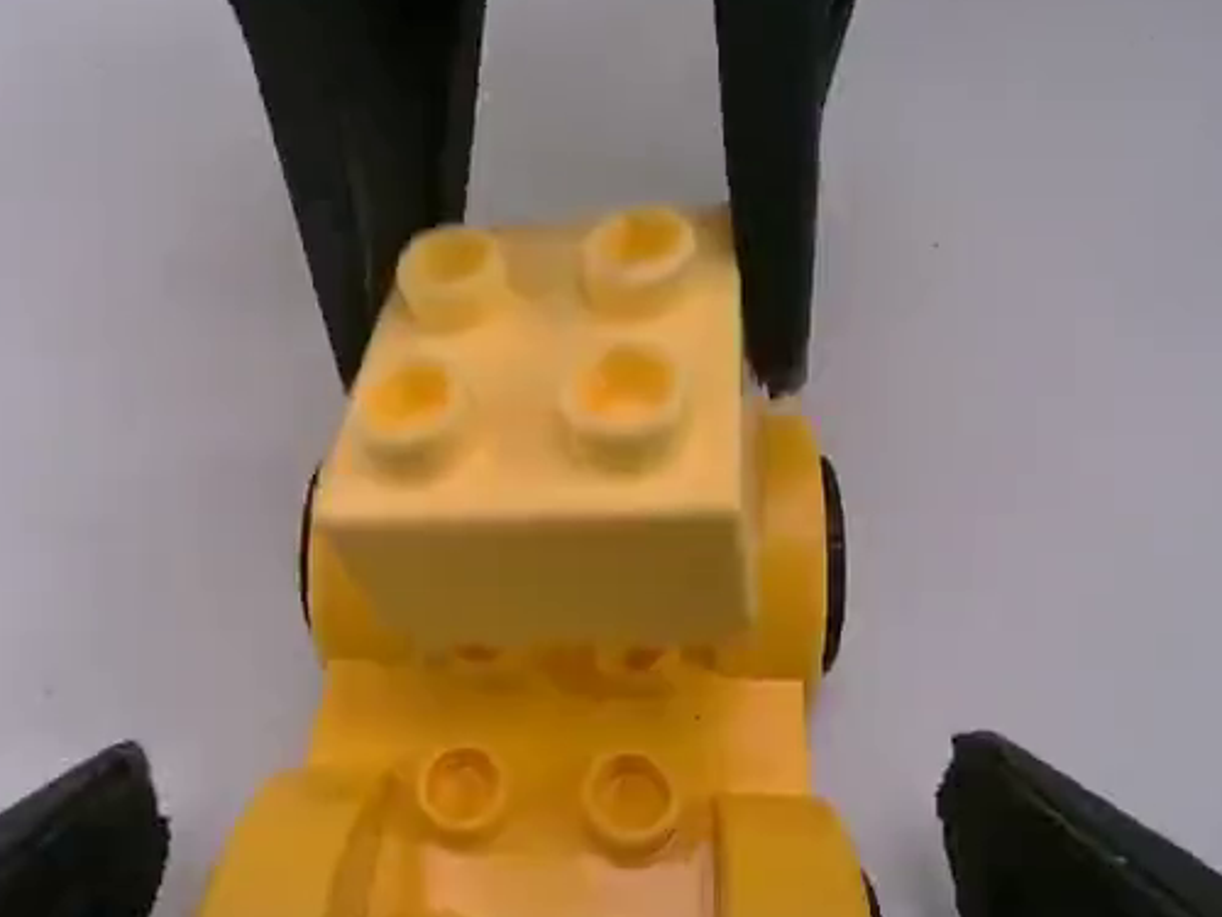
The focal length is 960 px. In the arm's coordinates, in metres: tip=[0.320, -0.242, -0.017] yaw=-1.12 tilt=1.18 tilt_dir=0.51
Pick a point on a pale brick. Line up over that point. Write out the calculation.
Pale brick: pixel (541, 575)
Where the gripper would land: (553, 791)
Error right in the image ≈ 0.002 m
Error up in the image ≈ 0.010 m
Image right, in the arm's axes = (cos(yaw), sin(yaw)) = (cos(-1.12), sin(-1.12)) = (0.436, -0.900)
Image up, in the arm's axes = (-sin(yaw), cos(yaw)) = (0.900, 0.436)
Move = error right * image right + error up * image up = 0.002 * (0.436, -0.900) + 0.010 * (0.900, 0.436) = (0.010, 0.003) m
New position = tip + move = (0.320, -0.242) + (0.010, 0.003) = (0.330, -0.239) m
Distance to move = sqrt(0.010^2 + 0.003^2) = 0.010 m
Lined up before the move (within 0.02 m)? 0.010 < 0.02, so yes
